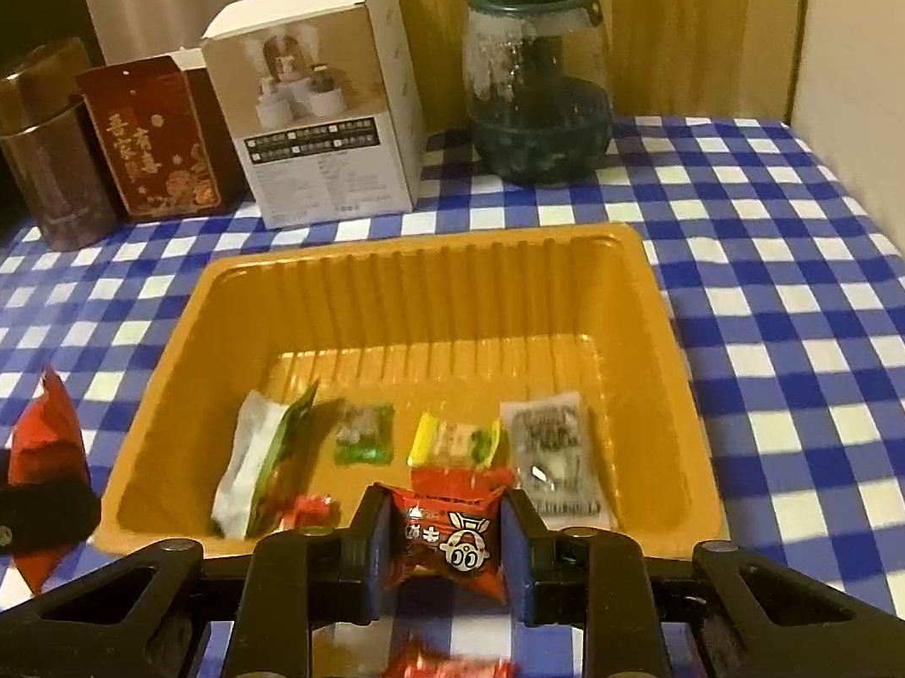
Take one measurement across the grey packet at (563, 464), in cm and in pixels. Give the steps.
Actual size ≈ 4.0 cm
Opposite edges: (515, 475), (594, 457)
Size in the image = √((594 − 515)² + (475 − 457)²) = 81 px
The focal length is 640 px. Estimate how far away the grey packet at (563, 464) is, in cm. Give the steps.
Depth = focal length × actual size ÷ size in the image = 640 × 4.0 ÷ 81 = 31.6 cm
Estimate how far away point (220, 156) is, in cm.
53.5
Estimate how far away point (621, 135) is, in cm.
57.5
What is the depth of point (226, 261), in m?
0.391
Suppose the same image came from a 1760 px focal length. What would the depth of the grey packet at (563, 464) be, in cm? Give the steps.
Depth = focal length × actual size ÷ size in the image = 1760 × 4.0 ÷ 81 = 86.9 cm
